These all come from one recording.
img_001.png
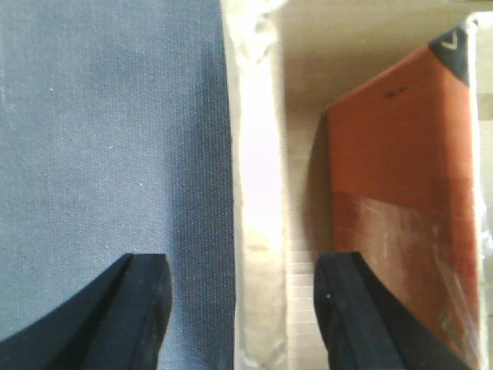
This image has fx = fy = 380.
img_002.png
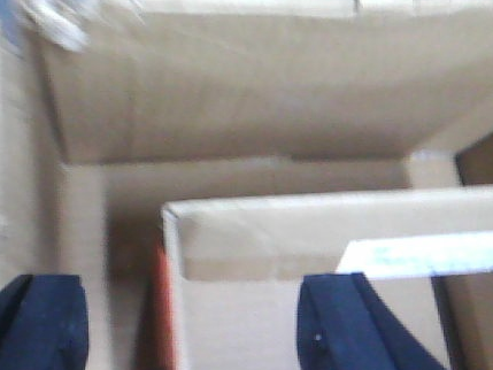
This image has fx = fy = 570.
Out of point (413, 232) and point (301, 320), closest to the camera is point (301, 320).
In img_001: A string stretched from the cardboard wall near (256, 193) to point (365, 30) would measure 20.7 cm.
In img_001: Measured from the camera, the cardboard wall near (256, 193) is 8.0 cm away.
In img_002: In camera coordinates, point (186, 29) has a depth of 24.8 cm.
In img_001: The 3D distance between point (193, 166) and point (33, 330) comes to 18.4 cm.
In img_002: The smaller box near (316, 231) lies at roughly 28.5 cm from the camera.
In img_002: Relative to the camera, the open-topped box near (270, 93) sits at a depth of 31.4 cm.
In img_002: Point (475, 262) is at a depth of 35.6 cm.
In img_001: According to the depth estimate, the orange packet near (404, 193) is 12.8 cm from the camera.
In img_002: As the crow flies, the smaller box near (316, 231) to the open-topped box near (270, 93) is 8.1 cm.
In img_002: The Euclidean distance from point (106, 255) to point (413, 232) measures 18.2 cm.
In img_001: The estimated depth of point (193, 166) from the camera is 25.2 cm.
